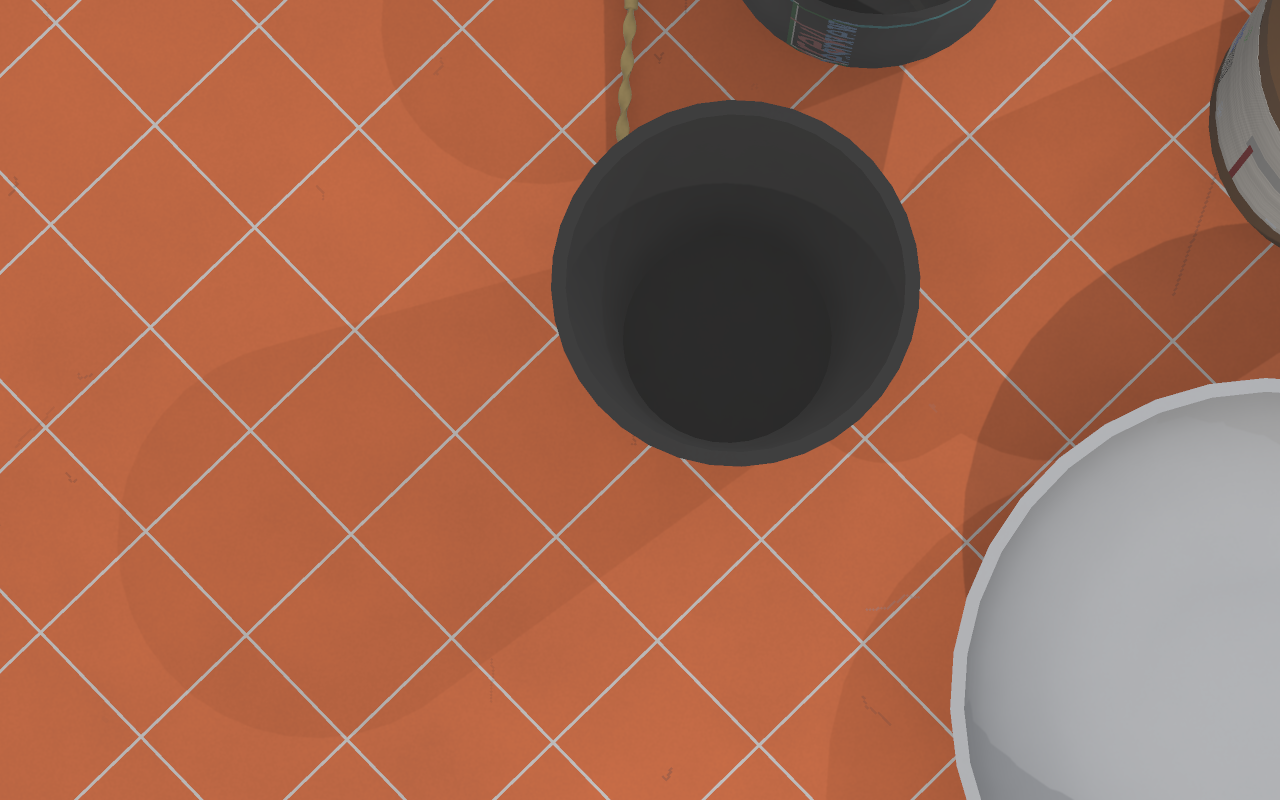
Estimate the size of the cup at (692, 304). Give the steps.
Real size ≈ 7.5 cm
Edges: (571, 365), (899, 201)
Size in pixels = √((899 - 571)² + (365 - 201)²) = 367 px
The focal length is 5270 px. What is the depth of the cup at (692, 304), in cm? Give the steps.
Distance = focal length × real size / size in pixels = 5270 × 7.5 / 367 = 107.7 cm
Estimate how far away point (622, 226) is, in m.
1.121
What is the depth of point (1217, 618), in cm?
116.8
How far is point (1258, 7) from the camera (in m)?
1.113
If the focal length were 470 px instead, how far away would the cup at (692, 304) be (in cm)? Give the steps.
Distance = focal length × real size / size in pixels = 470 × 7.5 / 367 = 9.6 cm
